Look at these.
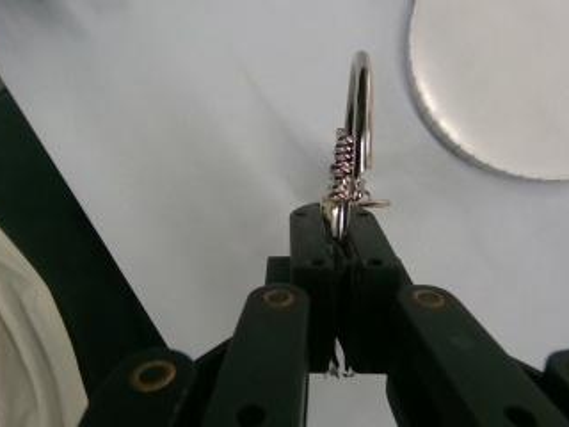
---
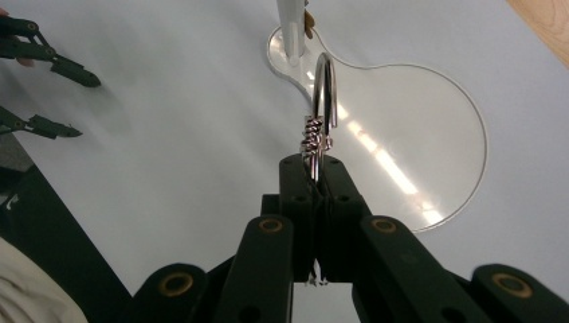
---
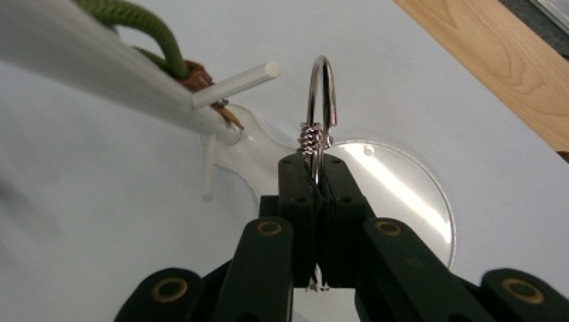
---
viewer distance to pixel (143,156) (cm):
29.3
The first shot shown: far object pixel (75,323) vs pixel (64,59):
pixel (75,323)
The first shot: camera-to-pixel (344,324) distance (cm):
8.8
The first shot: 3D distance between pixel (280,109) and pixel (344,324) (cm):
20.3
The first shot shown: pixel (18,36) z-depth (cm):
30.2
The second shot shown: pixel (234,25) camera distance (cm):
31.5
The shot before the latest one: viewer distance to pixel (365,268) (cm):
7.1
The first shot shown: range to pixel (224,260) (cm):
27.8
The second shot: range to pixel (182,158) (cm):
31.8
